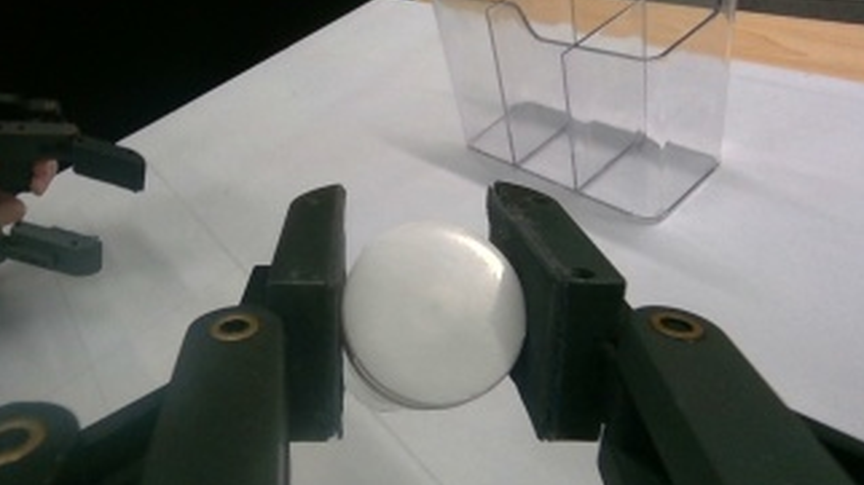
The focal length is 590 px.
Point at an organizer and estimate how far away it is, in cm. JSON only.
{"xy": [599, 127], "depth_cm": 25.7}
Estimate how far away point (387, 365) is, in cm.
8.0
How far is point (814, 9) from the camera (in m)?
1.471
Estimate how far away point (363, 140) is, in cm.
40.0
